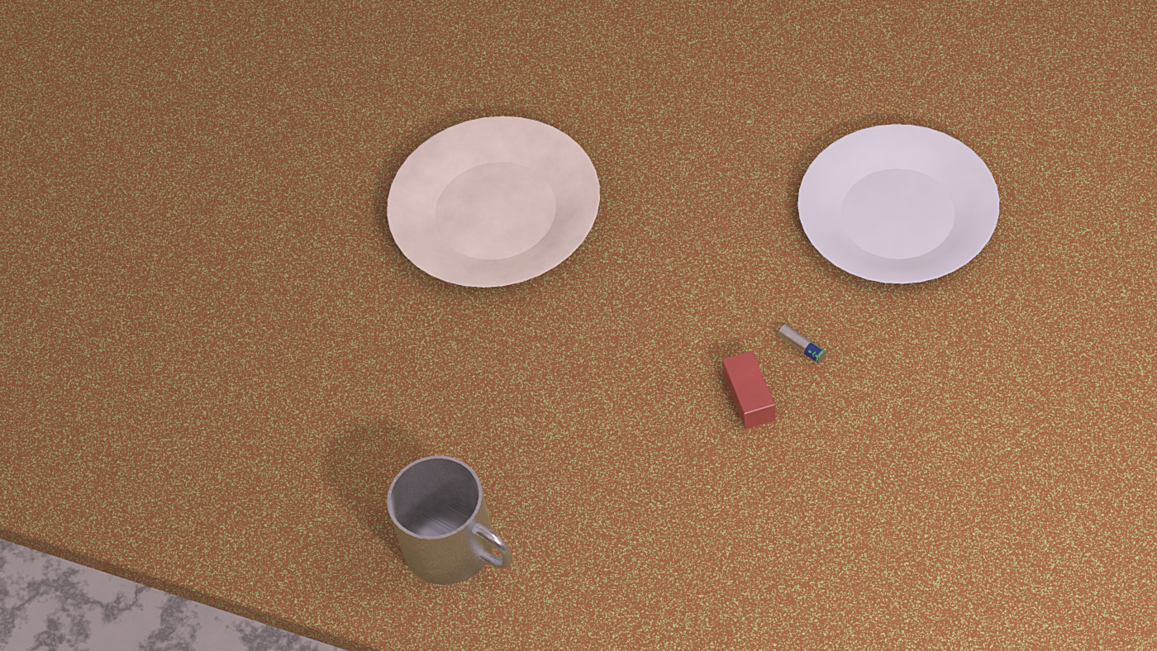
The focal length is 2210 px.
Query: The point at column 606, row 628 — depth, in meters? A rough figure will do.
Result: 2.0
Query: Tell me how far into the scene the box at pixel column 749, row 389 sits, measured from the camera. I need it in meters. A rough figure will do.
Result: 2.1
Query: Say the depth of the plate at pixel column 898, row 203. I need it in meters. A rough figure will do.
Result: 2.2
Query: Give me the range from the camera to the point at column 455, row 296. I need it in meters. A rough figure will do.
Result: 2.2
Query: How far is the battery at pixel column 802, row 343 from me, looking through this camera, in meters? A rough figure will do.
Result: 2.1
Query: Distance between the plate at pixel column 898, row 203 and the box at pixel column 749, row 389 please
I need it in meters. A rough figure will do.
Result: 0.3
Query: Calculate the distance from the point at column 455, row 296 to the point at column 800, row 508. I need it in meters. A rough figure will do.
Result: 0.4
